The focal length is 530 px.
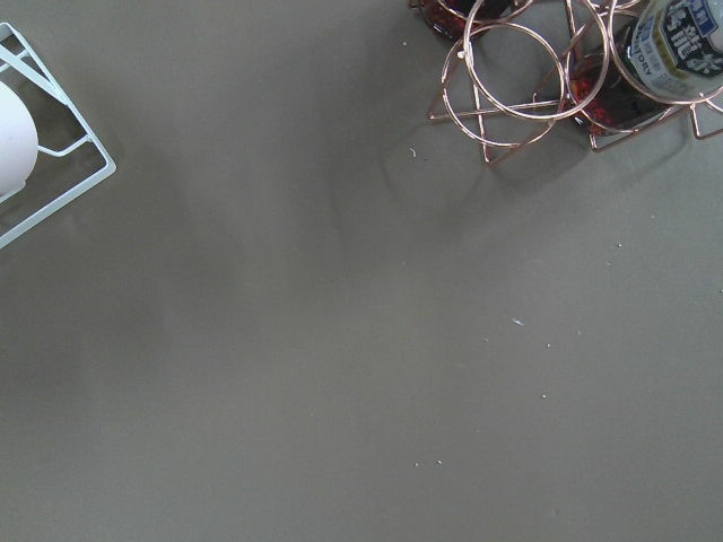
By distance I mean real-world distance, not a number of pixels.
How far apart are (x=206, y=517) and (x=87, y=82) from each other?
1.101ft

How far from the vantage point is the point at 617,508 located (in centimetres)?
41.3

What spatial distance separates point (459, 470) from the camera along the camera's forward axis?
1.325 feet

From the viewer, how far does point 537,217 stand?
41.7cm

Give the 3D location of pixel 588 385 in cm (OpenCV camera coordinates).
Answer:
(17.9, 8.8, 41.5)

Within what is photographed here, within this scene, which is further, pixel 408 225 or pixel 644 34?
pixel 408 225

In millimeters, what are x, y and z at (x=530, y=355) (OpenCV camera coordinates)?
(132, 64, 412)

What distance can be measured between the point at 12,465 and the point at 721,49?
51.2 centimetres

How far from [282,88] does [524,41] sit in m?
0.197

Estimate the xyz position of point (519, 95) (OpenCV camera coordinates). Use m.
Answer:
(0.125, -0.142, 0.418)

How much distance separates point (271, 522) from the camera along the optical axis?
391mm

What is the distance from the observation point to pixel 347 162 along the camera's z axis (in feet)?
1.331

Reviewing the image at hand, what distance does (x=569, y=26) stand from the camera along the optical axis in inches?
16.62

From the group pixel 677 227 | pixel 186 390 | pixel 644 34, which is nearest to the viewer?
pixel 644 34

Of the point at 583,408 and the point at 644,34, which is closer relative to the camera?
the point at 644,34

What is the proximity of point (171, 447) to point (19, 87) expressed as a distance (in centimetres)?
28.9

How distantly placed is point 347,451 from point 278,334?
10.2 cm

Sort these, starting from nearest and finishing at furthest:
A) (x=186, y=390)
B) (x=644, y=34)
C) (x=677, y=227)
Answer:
(x=644, y=34), (x=186, y=390), (x=677, y=227)

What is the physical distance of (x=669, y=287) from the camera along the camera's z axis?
0.424 meters

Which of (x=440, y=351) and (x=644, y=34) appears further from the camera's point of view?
(x=440, y=351)

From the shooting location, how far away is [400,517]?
0.399 m

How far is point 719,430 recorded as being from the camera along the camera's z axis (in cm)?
42.3

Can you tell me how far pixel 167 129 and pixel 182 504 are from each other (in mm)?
279
